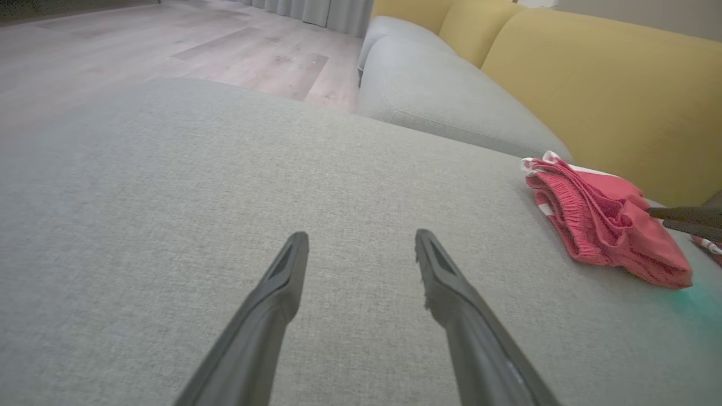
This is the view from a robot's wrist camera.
**Question:** Can you tell how far the yellow backrest at 593,84 is from the camera (millimeters)? Answer in a sentence.
**Answer:** It's roughly 769mm from the lens.

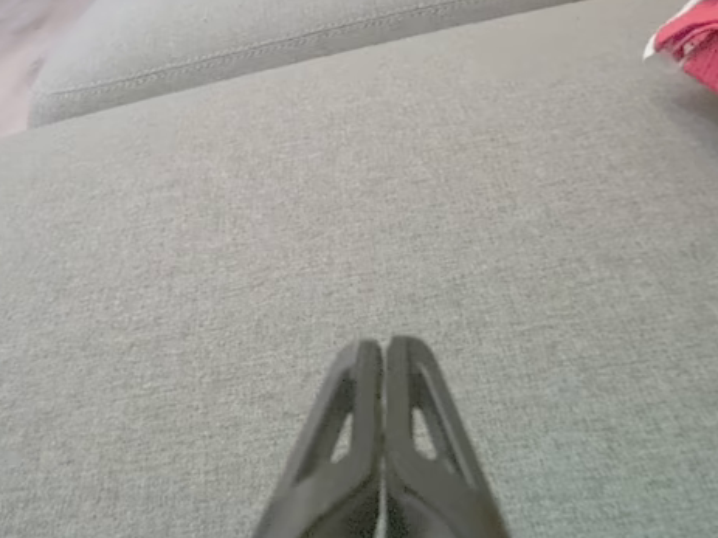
**Question:** Can you tell how far the spot at pixel 683,41 is from the camera (millimeters)? Answer in a sentence.
**Answer:** It's roughly 274mm from the lens.

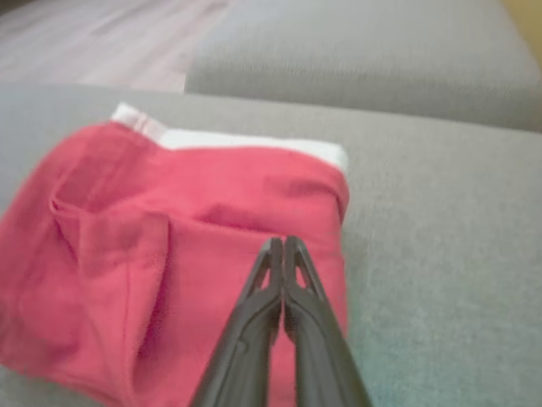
**Question:** Can you tell how far the red cloth at 152,255 is from the camera (millimeters)? Answer in a sentence.
**Answer:** It's roughly 134mm from the lens.

